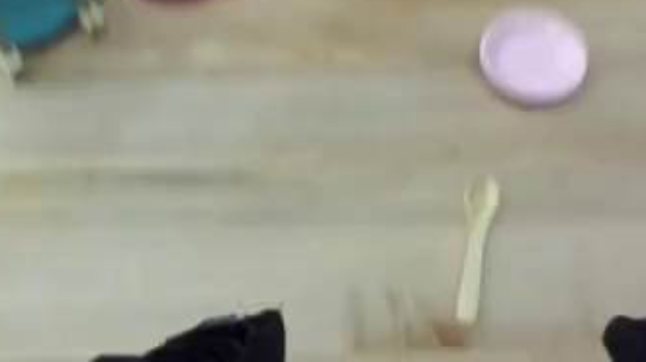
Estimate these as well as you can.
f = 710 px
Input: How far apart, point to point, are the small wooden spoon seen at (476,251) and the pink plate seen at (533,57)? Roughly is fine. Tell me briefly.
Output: That's roughly 7 inches.
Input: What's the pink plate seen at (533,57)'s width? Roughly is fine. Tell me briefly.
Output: About 3 inches, judging by the image.
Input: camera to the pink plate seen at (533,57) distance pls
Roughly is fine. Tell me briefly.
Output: It's about 21 inches away.
